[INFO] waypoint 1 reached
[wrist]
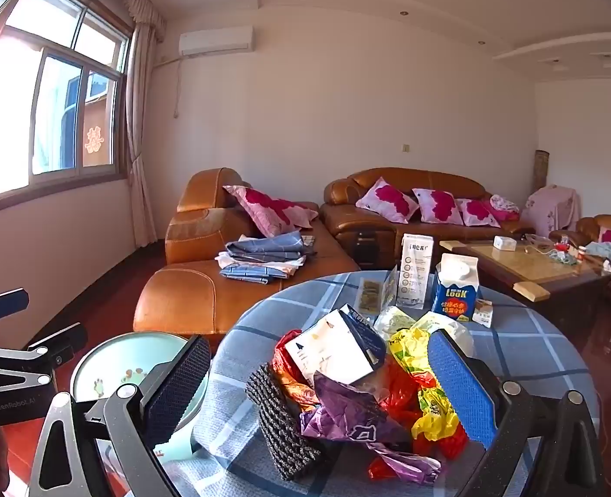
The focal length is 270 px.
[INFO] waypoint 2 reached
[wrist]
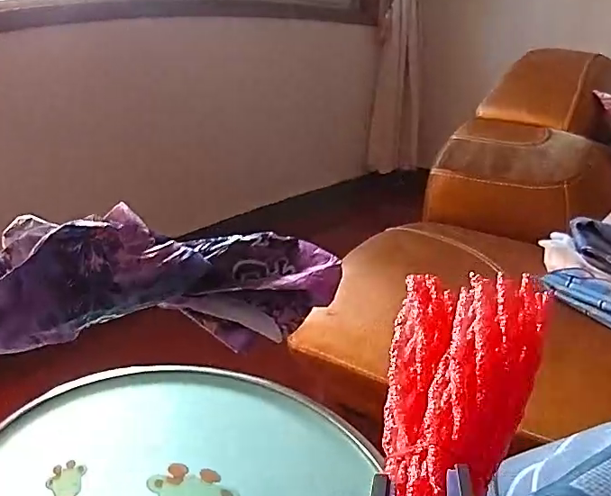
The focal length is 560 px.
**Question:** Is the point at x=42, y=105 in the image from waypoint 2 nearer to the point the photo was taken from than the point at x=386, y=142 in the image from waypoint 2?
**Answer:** Yes.

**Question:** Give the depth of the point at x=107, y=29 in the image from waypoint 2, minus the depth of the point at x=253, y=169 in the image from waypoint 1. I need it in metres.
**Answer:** -1.16

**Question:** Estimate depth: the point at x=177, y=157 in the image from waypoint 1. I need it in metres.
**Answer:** 2.44

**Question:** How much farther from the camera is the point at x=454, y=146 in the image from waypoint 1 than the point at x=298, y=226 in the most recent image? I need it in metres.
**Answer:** 0.43

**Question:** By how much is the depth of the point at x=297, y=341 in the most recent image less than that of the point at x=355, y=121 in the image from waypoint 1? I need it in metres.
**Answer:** 1.64

